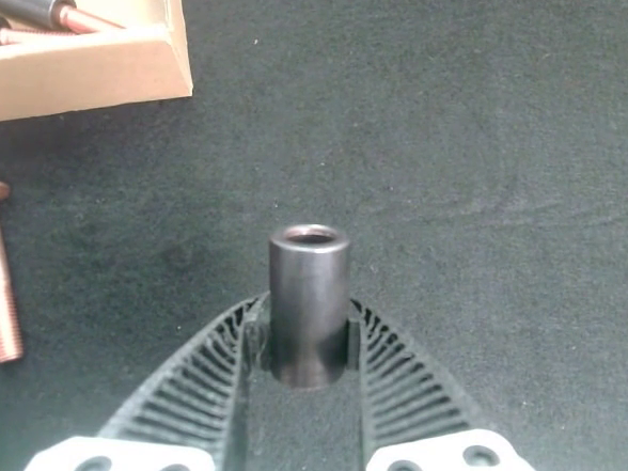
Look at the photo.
the spot at pixel (x=574, y=322) depth value (millimetres) = 202
the spot at pixel (x=424, y=446) / the dark sleeve at (x=309, y=297) distance (millimetres) = 44
farther from viewpoint the spot at pixel (x=621, y=188) vs the dark sleeve at (x=309, y=297) = spot at pixel (x=621, y=188)
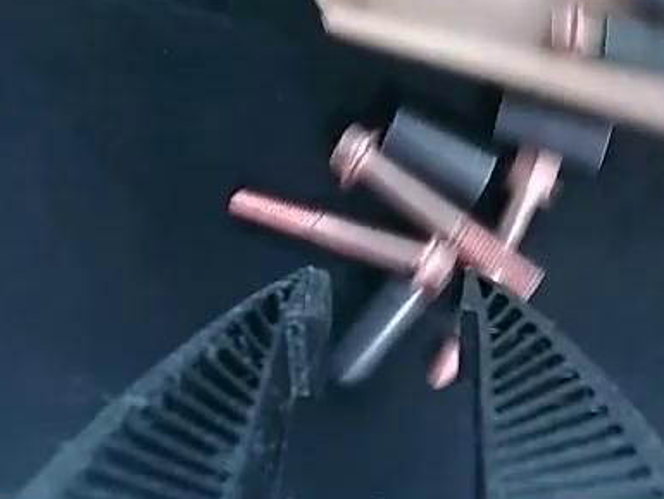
the dark sleeve at (x=366, y=337) depth value (millimetres) = 262
the dark sleeve at (x=366, y=337) / the spot at pixel (x=425, y=201) distance (millimetres) = 49
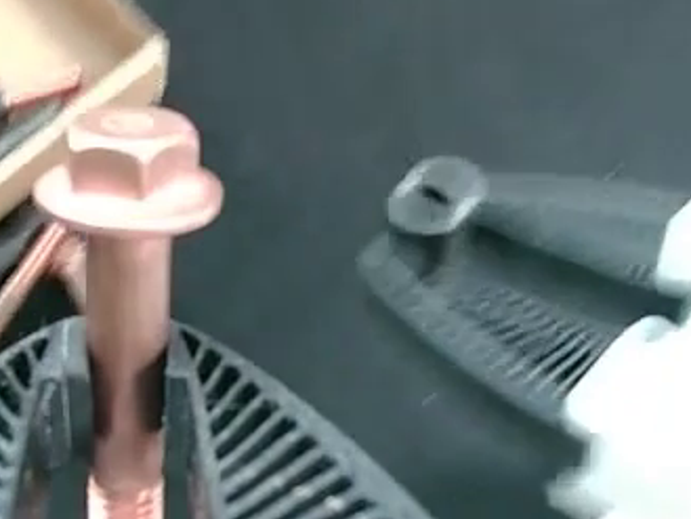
the copper bolt at (x=127, y=255) depth value (millimetres) = 114
the spot at pixel (x=341, y=288) / the copper bolt at (x=127, y=255) distance (millimetres) = 272
